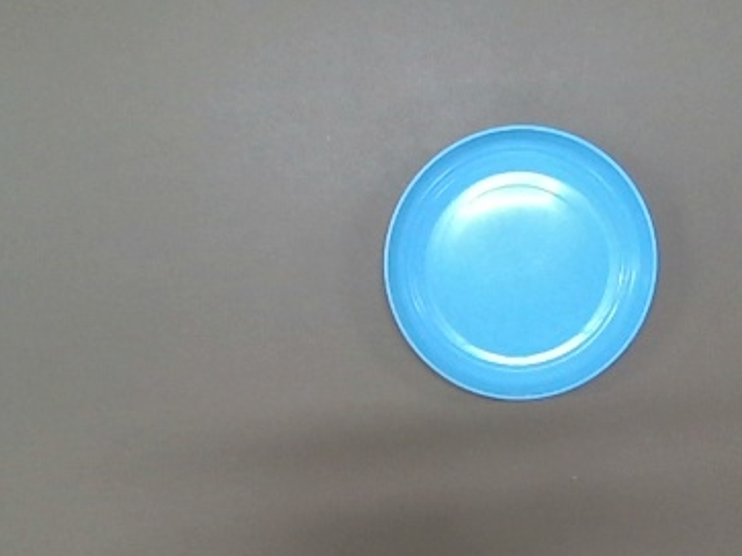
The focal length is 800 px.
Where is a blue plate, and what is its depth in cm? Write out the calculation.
Pixel: (524, 242)
Opposite edges: (423, 360), (617, 166)
Apparent size = sqrt((617 - 423)^2 + (360 - 166)^2) = 274 px
Physical size: about 19.7 cm
Distance = focal length * physical size / apparent size = 800 * 19.7 / 274 = 57.5 cm
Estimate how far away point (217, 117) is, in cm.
57.9
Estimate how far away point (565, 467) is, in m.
0.621
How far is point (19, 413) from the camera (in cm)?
61.1
